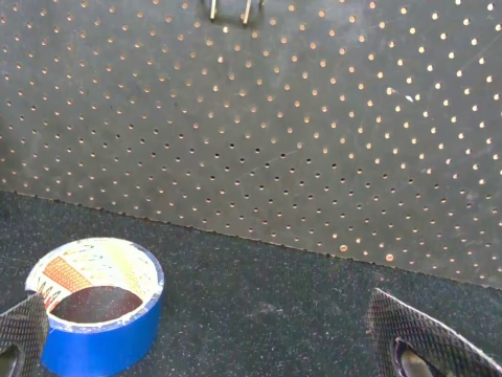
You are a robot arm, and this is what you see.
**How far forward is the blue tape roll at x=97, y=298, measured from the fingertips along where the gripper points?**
13.3cm

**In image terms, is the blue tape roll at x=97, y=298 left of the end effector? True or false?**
true

